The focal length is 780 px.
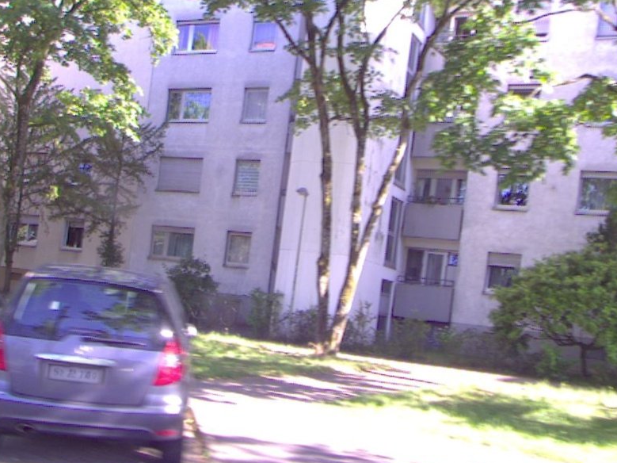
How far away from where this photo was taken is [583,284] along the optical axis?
66.7 ft

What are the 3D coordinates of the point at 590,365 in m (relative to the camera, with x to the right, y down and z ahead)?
(7.26, 3.31, 19.87)

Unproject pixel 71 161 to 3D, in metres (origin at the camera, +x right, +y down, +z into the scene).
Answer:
(-8.62, -2.41, 28.94)

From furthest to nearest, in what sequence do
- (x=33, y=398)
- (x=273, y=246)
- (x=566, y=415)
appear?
(x=273, y=246), (x=566, y=415), (x=33, y=398)

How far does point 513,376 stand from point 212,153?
16741 mm

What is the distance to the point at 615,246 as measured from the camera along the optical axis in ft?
80.6

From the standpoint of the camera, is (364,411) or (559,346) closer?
(364,411)

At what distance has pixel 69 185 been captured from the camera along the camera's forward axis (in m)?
31.4

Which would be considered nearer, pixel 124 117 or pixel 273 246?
pixel 124 117

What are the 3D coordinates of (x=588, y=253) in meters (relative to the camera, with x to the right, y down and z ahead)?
(7.67, 0.59, 21.46)

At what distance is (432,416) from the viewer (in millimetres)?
10760

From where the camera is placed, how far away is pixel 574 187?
84.0 ft

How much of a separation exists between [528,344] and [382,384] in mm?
10557

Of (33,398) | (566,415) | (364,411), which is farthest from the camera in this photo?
(566,415)

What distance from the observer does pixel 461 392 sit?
1457 centimetres

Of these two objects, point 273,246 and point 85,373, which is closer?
point 85,373

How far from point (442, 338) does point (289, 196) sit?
6.58 metres

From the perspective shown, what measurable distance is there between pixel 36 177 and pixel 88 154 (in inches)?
118

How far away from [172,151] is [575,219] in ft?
53.5

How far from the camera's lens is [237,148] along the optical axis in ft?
103

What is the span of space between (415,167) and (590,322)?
10.5m

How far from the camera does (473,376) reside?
1841cm

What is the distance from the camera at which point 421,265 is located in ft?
93.1
